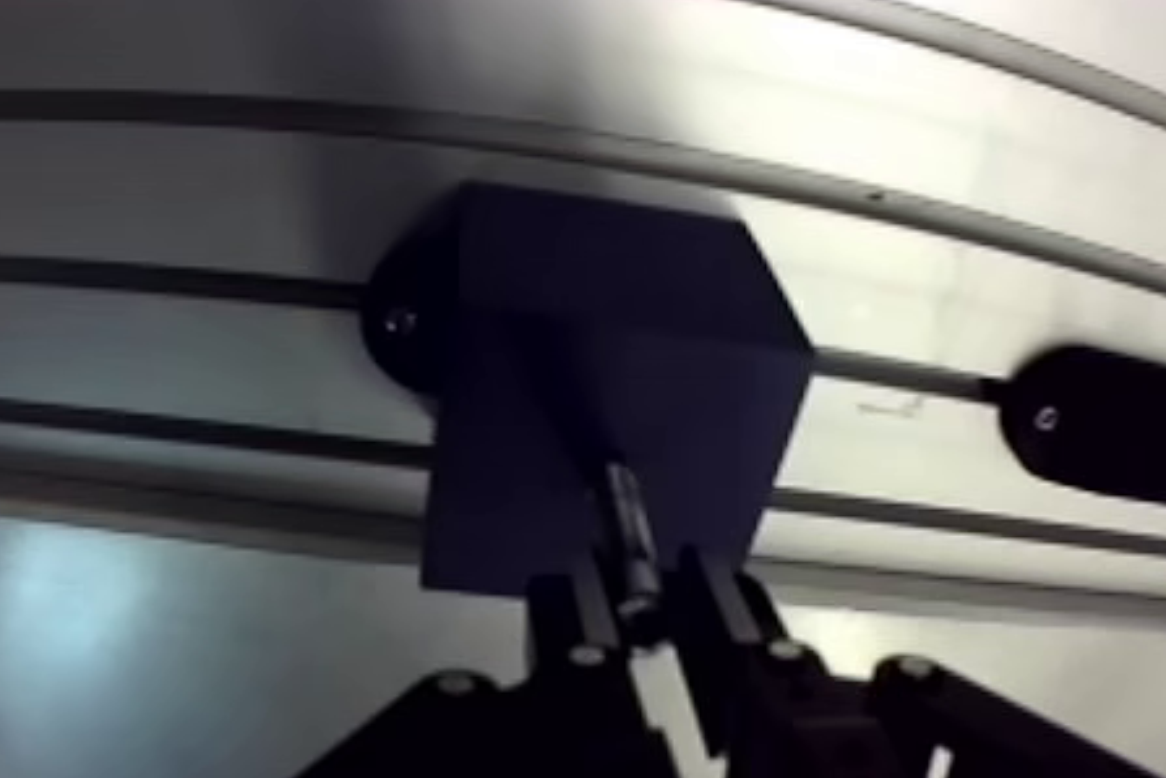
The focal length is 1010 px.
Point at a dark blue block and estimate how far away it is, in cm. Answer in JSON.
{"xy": [624, 351], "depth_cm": 19.5}
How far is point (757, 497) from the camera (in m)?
0.213
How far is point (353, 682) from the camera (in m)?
0.344
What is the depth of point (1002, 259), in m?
0.248
